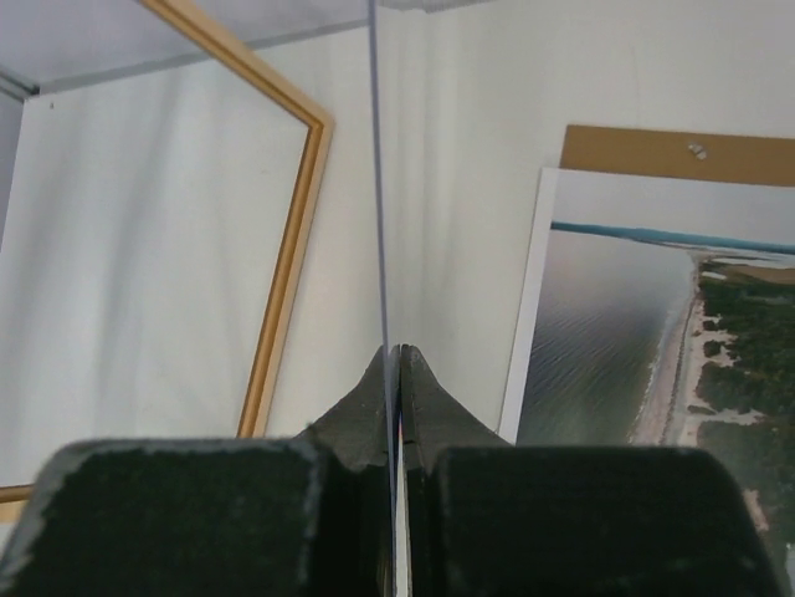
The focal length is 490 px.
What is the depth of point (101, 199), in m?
0.680
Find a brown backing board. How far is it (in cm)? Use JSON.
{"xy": [671, 157], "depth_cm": 46.8}
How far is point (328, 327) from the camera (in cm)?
54.7
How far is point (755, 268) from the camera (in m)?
0.431
